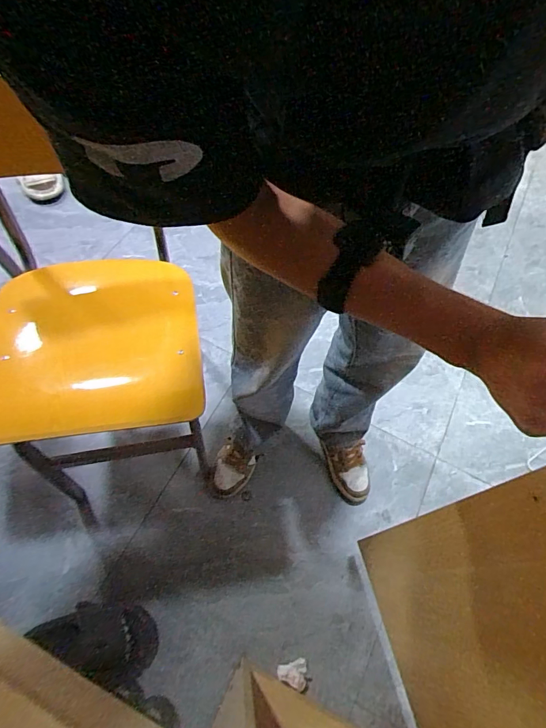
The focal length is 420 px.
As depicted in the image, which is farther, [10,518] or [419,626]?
[10,518]

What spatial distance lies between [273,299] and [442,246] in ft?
0.762

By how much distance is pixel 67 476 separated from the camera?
39.60 inches

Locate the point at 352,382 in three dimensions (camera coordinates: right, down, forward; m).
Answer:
(0.163, 0.037, 0.868)

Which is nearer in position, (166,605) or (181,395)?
(181,395)

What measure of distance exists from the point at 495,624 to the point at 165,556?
71.5 centimetres

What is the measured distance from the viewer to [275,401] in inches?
32.11

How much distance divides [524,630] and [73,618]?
2.720 ft

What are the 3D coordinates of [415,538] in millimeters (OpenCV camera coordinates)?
(212, 259, 624)

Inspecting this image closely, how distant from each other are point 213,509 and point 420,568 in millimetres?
553

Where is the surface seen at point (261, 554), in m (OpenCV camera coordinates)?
(-0.027, 0.455, 1.006)

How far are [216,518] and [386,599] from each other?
16.88 inches

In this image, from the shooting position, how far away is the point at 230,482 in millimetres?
1010

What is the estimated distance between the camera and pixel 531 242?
1.551m

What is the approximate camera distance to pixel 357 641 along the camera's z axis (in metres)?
0.918

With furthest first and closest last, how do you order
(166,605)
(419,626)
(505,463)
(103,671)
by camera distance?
1. (505,463)
2. (166,605)
3. (103,671)
4. (419,626)

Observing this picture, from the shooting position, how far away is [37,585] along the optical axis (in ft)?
2.996

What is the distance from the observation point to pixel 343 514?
104.9 cm

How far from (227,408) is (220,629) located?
0.520 metres

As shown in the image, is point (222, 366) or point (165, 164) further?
point (222, 366)

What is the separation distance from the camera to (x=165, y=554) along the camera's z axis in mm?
974

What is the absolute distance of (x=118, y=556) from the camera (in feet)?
3.129

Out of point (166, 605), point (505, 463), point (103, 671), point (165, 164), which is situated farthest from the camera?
point (505, 463)
